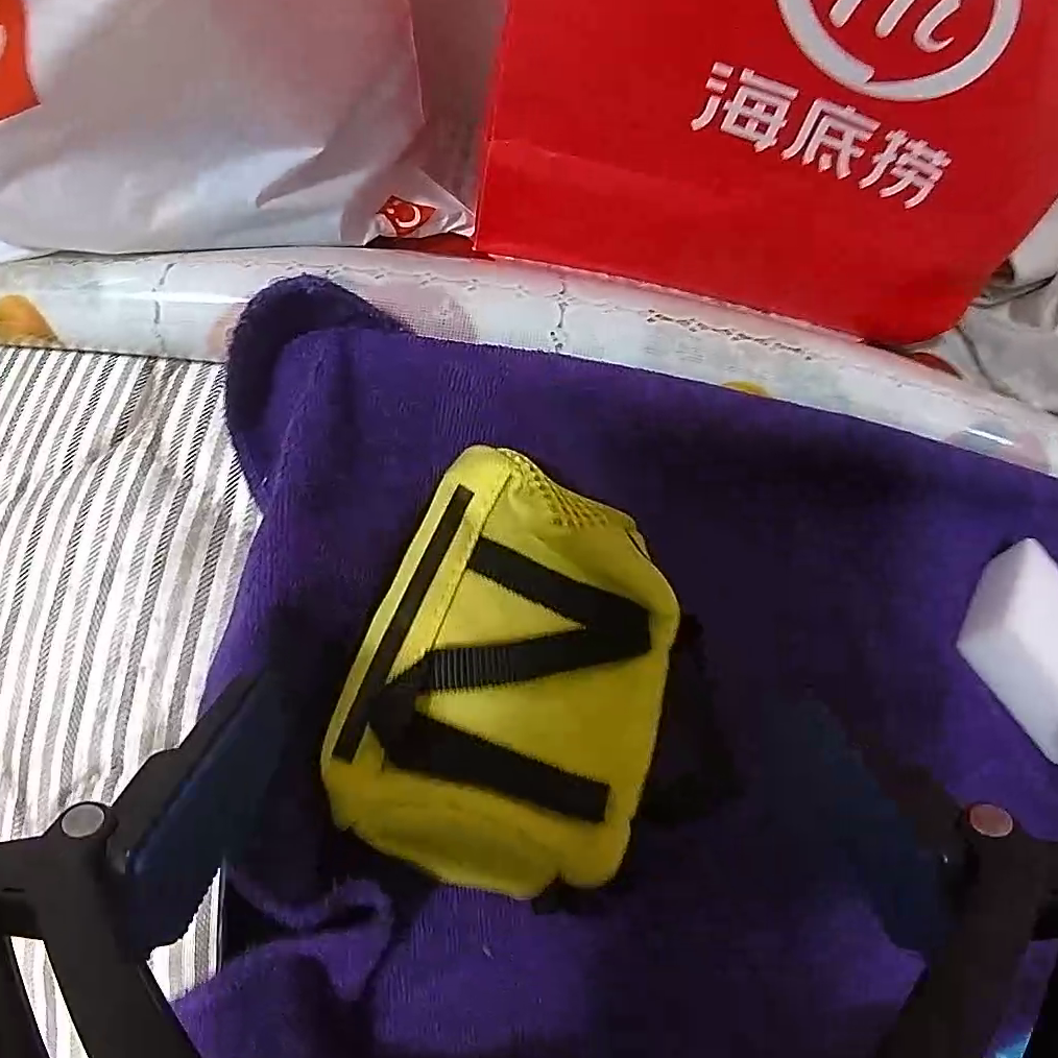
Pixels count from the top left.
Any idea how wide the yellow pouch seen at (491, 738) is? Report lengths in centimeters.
7.3cm
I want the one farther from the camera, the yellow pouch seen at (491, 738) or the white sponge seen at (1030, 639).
the white sponge
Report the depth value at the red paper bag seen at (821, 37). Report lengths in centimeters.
14.3cm
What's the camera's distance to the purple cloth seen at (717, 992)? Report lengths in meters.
0.131m
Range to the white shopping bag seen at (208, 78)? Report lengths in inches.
5.0in
